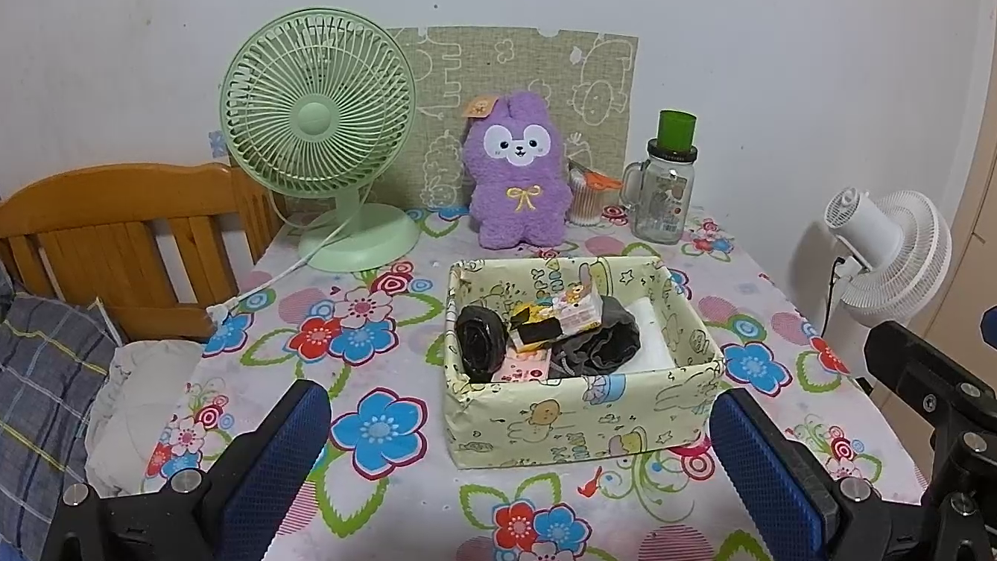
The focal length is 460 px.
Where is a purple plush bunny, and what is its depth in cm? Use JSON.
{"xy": [518, 179], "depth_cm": 59.5}
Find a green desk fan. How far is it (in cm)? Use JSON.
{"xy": [321, 127], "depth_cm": 42.1}
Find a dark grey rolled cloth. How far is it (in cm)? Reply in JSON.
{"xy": [597, 344], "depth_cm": 36.5}
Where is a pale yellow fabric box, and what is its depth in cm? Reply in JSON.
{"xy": [579, 422], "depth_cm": 29.4}
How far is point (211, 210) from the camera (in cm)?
63.5
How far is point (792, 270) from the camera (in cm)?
89.2
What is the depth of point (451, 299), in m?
0.351
